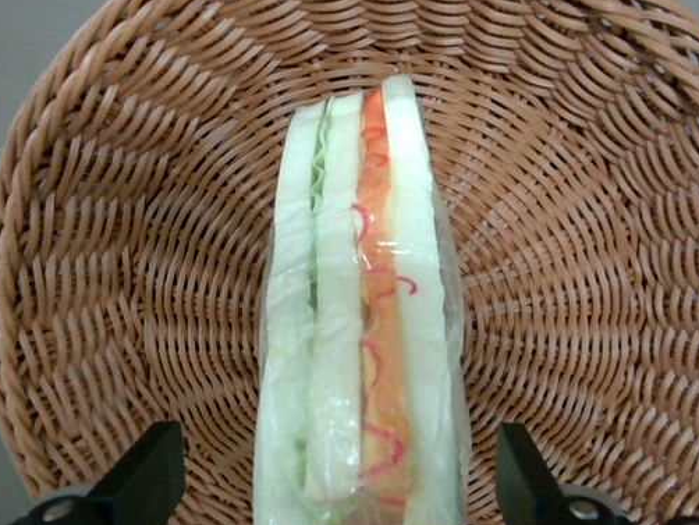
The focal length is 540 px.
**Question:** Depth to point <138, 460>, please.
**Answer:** 0.129m.

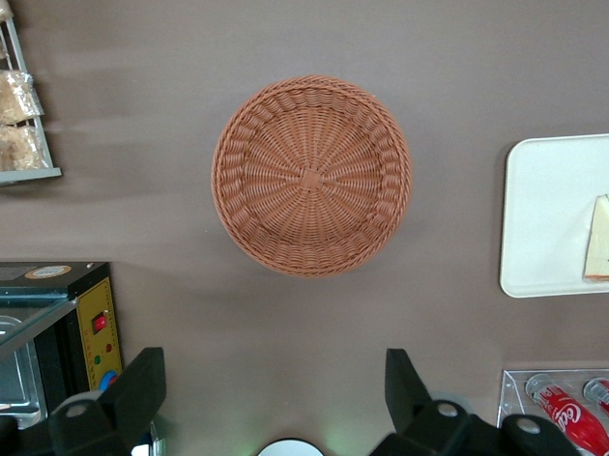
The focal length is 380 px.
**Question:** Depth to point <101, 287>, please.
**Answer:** 0.609m.

